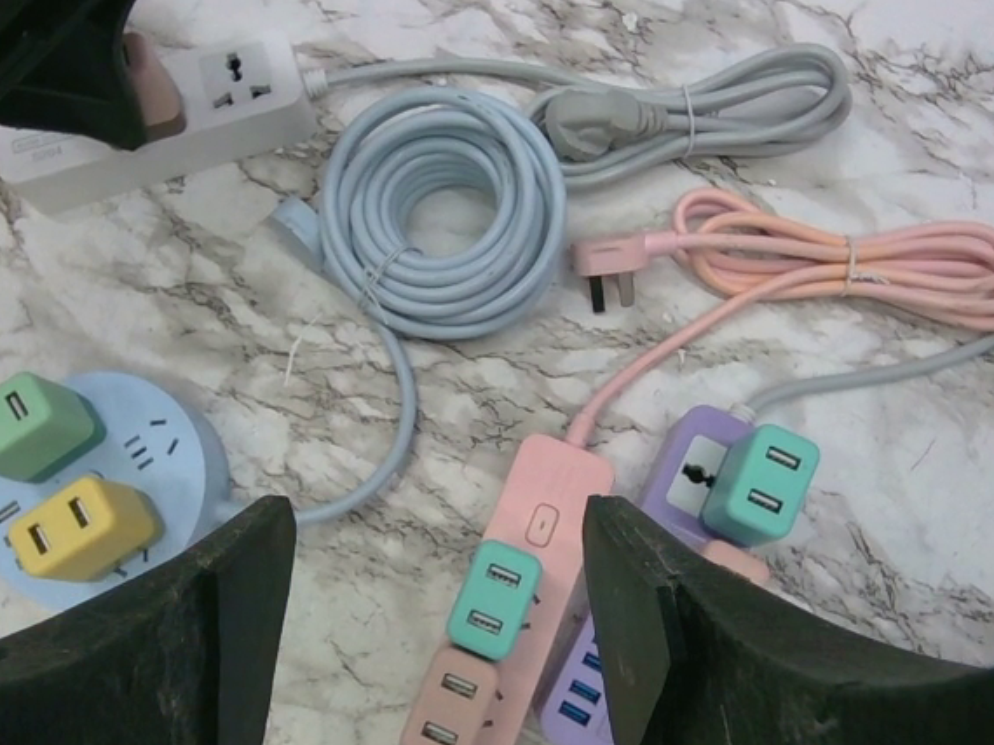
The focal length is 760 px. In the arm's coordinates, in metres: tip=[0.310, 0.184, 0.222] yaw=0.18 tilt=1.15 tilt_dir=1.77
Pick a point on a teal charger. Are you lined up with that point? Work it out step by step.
Teal charger: pixel (492, 604)
Spot straight below the gripper: (468, 563)
Gap right in the image ≈ 0.009 m
Gap up in the image ≈ -0.015 m
Image right, in the arm's axes = (cos(yaw), sin(yaw)) = (cos(0.18), sin(0.18)) = (0.984, 0.179)
Image up, in the arm's axes = (-sin(yaw), cos(yaw)) = (-0.179, 0.984)
Move = gap right * image right + gap up * image up = 0.009 * (0.984, 0.179) + (-0.015) * (-0.179, 0.984) = (0.012, -0.013) m
Goal = tip + move = (0.310, 0.184) + (0.012, -0.013) = (0.322, 0.171) m
Distance to move = sqrt(0.012^2 + (-0.013)^2) = 0.018 m
Lined up (within 0.02 m)? 0.018 < 0.02, so yes
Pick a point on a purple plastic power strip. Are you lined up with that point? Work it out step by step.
Purple plastic power strip: pixel (574, 712)
Spot straight below the gripper: (468, 563)
Gap right in the image ≈ 0.042 m
Gap up in the image ≈ -0.056 m
Image right, in the arm's axes = (cos(yaw), sin(yaw)) = (cos(0.18), sin(0.18)) = (0.984, 0.179)
Image up, in the arm's axes = (-sin(yaw), cos(yaw)) = (-0.179, 0.984)
Move = gap right * image right + gap up * image up = 0.042 * (0.984, 0.179) + (-0.056) * (-0.179, 0.984) = (0.051, -0.048) m
Goal = tip + move = (0.310, 0.184) + (0.051, -0.048) = (0.361, 0.136) m
Distance to move = sqrt(0.051^2 + (-0.048)^2) = 0.070 m
Lined up (within 0.02 m)? 0.070 >= 0.02, so no
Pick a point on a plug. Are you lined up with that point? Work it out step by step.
Plug: pixel (30, 424)
Spot straight below the gripper: (468, 563)
Gap right in the image ≈ -0.172 m
Gap up in the image ≈ 0.056 m
Image right, in the arm's axes = (cos(yaw), sin(yaw)) = (cos(0.18), sin(0.18)) = (0.984, 0.179)
Image up, in the arm's axes = (-sin(yaw), cos(yaw)) = (-0.179, 0.984)
Move = gap right * image right + gap up * image up = -0.172 * (0.984, 0.179) + 0.056 * (-0.179, 0.984) = (-0.179, 0.024) m
Goal = tip + move = (0.310, 0.184) + (-0.179, 0.024) = (0.131, 0.208) m
Distance to move = sqrt((-0.179)^2 + 0.024^2) = 0.181 m
Lined up (within 0.02 m)? 0.181 >= 0.02, so no
